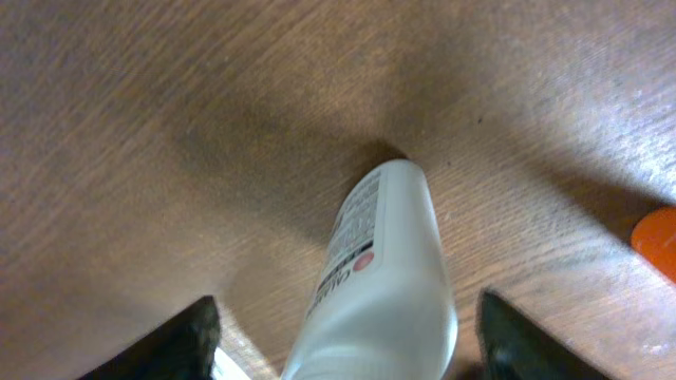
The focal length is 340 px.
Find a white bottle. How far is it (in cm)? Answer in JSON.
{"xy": [378, 333], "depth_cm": 6.9}
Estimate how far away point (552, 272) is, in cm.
16.7
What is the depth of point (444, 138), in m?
0.15
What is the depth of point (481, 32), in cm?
13.1
